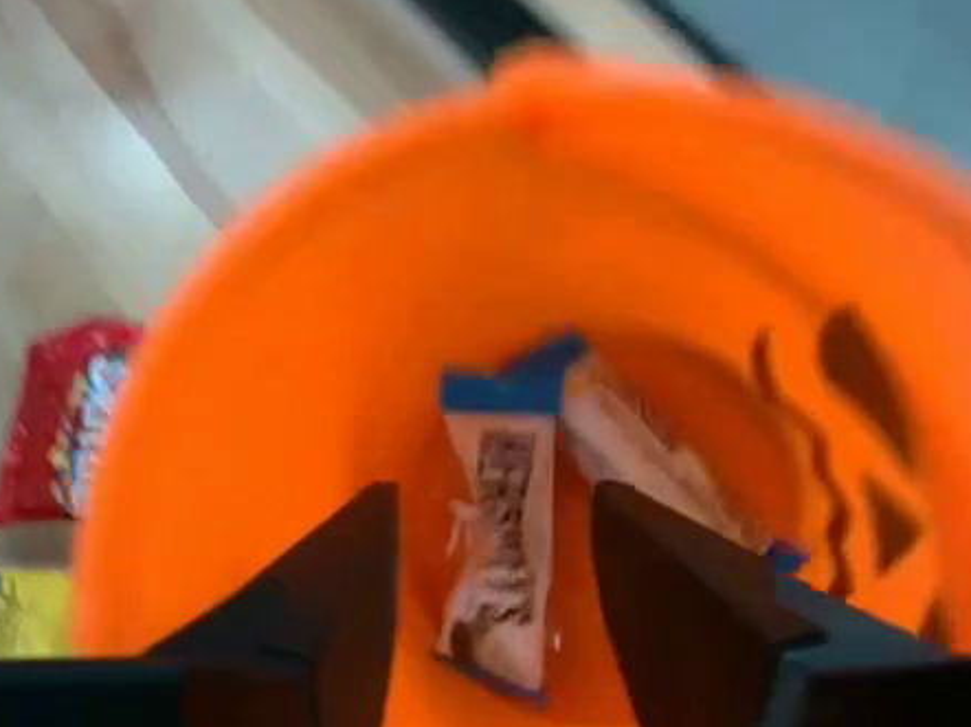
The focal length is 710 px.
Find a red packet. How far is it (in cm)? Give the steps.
Location: (75, 365)
Edges: (25, 521), (91, 318)
Size in the image = √((91 − 25)² + (521 − 318)²) = 213 px
Real size ≈ 7.0 cm
Depth = focal length × real size ÷ size in the image = 710 × 7.0 ÷ 213 = 23.3 cm
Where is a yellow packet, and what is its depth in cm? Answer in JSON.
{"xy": [12, 609], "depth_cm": 23.7}
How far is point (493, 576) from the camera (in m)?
0.164
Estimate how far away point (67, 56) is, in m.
0.259
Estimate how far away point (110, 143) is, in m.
0.252
